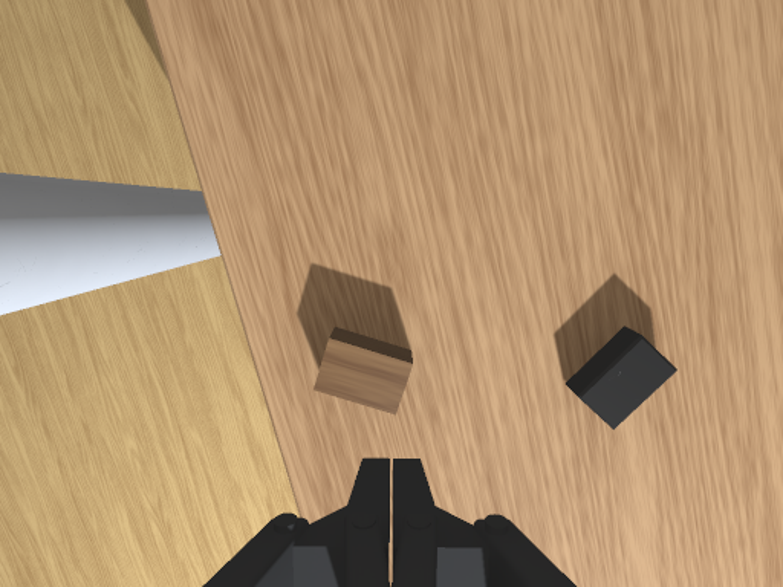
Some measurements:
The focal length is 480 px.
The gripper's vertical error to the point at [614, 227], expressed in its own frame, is 6.6 centimetres up.
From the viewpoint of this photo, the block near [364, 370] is 24.0 centimetres away.
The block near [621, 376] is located 16.7 centimetres from the end effector's fingertips.
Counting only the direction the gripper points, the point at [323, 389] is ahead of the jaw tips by 11.6 centimetres.
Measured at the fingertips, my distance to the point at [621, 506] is 21.8 centimetres.
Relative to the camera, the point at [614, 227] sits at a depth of 25.0 centimetres.
